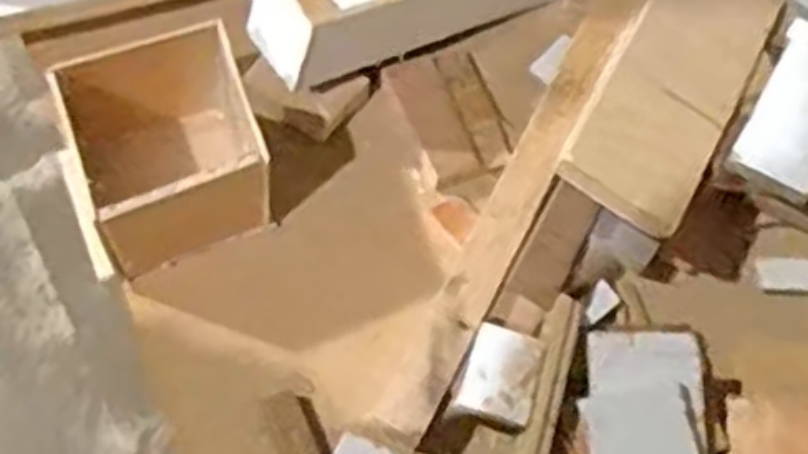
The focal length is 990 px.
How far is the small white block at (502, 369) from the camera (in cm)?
50.1
